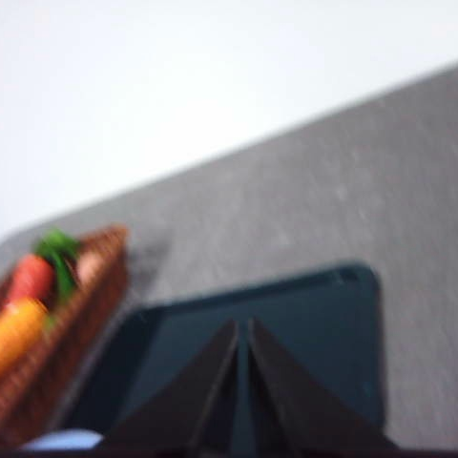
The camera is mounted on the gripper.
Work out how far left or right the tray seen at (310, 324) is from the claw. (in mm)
53 mm to the right

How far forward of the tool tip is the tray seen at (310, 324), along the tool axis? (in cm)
17.6 cm

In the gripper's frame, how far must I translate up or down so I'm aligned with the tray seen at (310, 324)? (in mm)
117 mm down

